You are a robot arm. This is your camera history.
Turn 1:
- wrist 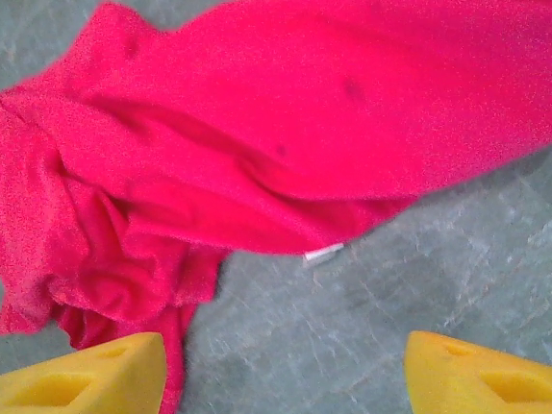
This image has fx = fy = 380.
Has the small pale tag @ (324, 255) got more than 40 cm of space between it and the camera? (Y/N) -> N
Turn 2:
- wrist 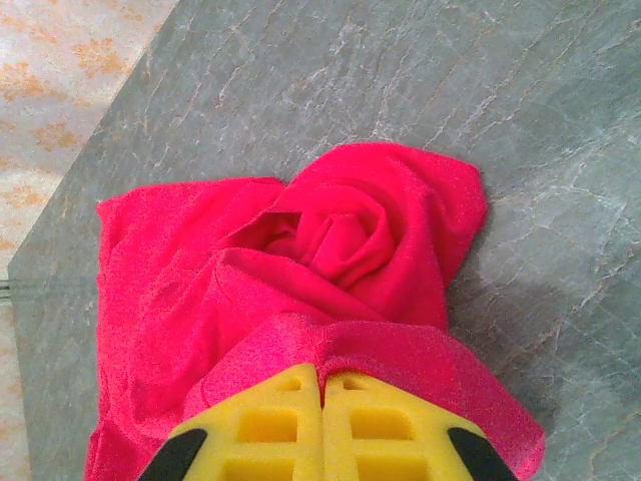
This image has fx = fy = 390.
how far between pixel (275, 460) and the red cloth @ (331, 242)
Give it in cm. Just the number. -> 17.6
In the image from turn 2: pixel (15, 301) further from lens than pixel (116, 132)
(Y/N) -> Y
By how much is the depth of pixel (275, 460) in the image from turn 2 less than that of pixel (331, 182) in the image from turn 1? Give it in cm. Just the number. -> 15.7
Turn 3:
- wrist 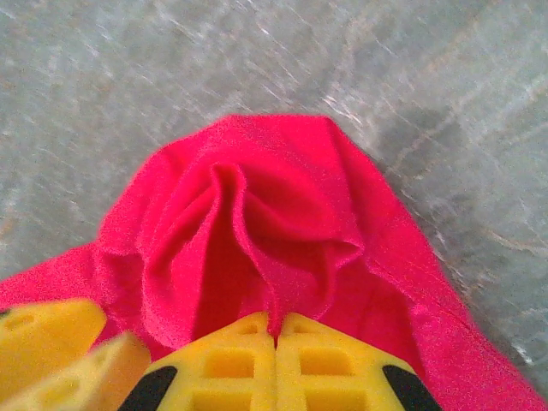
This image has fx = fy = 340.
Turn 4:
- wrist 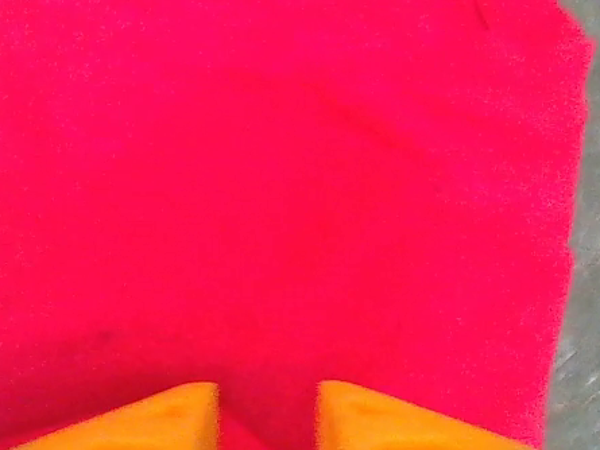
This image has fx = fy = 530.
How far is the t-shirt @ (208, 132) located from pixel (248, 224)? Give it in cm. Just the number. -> 2.8
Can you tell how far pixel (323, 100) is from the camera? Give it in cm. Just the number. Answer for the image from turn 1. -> 20.2
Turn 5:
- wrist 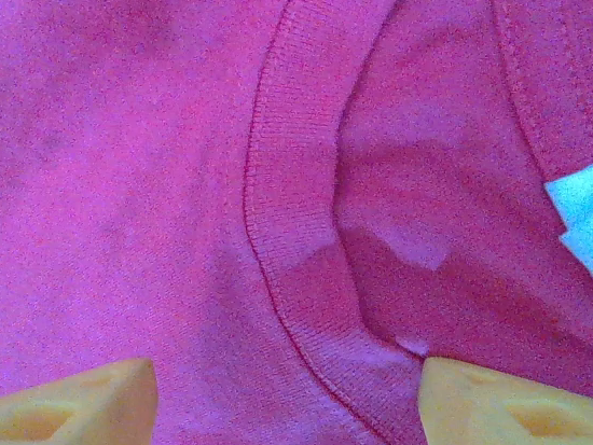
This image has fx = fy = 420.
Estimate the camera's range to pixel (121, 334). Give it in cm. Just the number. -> 11.9
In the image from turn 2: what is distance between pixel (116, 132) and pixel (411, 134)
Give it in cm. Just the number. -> 41.1
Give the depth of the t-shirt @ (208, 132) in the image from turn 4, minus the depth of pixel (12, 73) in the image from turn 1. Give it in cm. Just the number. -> -23.2
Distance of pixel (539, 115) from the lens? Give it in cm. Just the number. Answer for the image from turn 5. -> 8.0
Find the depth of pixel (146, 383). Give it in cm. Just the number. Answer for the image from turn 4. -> 14.9
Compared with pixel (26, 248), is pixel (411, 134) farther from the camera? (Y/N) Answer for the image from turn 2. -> N
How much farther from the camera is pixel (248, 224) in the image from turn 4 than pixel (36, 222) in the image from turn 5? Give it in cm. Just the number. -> 2.8
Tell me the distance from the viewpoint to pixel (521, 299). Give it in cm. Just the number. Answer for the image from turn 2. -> 21.0
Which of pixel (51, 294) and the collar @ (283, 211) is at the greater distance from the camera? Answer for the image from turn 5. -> pixel (51, 294)
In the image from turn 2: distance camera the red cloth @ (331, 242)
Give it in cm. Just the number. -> 23.1
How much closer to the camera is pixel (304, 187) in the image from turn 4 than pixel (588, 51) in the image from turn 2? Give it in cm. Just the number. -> 4.4
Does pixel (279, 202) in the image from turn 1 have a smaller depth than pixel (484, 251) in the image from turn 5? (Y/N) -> N
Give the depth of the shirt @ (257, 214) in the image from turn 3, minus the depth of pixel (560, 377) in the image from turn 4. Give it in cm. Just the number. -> -7.3
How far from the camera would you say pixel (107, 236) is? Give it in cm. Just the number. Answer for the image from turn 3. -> 17.1
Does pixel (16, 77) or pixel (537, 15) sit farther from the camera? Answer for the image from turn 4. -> pixel (537, 15)
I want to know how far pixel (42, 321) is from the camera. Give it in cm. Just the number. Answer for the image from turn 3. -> 13.7
